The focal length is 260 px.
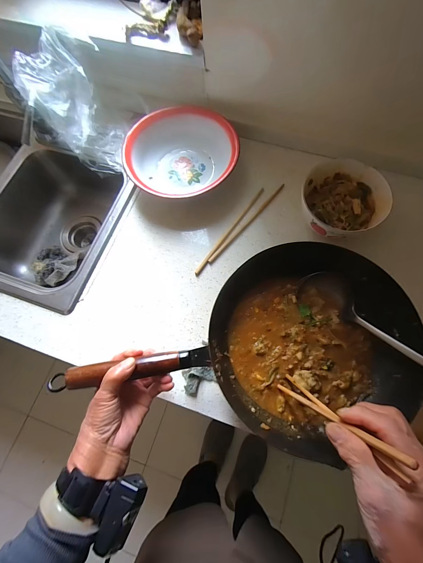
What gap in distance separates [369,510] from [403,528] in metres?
0.024

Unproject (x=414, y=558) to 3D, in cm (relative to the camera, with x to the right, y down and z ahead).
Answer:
(15.7, 21.4, 18.9)

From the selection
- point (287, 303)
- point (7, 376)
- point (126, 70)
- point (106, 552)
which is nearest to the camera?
point (106, 552)

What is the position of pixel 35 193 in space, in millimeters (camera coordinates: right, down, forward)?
(-453, -227, 686)

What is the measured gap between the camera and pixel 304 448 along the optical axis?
340 mm

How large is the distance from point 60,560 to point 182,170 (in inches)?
24.30

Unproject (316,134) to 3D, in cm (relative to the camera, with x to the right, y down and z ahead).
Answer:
(23.7, -33.1, 58.6)

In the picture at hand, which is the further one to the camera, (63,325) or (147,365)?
(63,325)

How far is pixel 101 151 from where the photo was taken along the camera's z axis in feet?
1.943

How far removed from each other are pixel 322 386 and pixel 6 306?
0.587m

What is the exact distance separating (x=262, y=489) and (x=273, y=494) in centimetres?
4.7

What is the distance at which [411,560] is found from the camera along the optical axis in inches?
7.48

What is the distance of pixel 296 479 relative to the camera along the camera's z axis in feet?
3.329

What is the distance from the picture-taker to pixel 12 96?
53.4 cm

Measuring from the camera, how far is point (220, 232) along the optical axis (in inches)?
20.91

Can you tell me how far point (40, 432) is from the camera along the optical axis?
1246mm

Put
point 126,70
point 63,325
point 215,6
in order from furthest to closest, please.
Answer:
point 215,6
point 126,70
point 63,325

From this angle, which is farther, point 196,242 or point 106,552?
point 196,242

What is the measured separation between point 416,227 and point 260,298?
33.6 cm

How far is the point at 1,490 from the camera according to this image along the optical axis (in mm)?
1113

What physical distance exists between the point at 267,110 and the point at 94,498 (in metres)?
0.739

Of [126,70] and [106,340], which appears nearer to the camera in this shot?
[106,340]

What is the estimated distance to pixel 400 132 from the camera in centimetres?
55.0
